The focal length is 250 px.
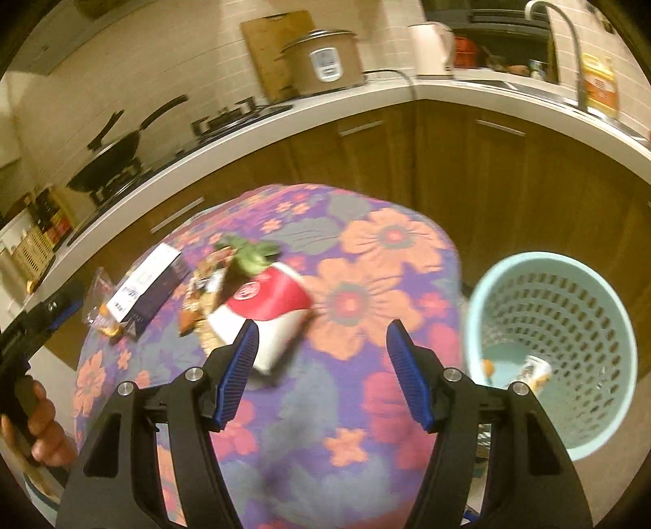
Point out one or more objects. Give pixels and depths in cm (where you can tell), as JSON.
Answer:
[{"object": "crumpled snack wrapper", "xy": [195, 301]}, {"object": "orange scrap", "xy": [488, 366]}, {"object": "desk", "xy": [366, 261], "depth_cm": 24.7}, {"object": "small printed container", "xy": [537, 370]}]

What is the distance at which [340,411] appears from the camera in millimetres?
153

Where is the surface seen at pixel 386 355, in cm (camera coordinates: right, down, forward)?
(4.6, 6.7, 17.4)

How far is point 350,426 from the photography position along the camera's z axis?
5.62 inches

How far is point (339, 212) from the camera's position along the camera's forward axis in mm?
320

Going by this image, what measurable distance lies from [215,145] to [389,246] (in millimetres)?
420

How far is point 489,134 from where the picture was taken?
482 millimetres

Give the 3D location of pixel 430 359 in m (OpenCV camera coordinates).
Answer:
(0.040, 0.036, 0.084)

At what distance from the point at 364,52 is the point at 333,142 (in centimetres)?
89.0

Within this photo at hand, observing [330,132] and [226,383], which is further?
[330,132]

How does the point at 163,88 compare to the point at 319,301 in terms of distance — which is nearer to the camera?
the point at 319,301

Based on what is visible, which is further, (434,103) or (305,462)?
(434,103)

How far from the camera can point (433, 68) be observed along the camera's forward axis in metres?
0.626

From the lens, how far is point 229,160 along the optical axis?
1.544 ft

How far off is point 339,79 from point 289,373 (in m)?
0.849

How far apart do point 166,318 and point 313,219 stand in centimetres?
23.6

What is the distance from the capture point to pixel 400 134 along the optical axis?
0.639 meters

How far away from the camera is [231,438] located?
152 mm
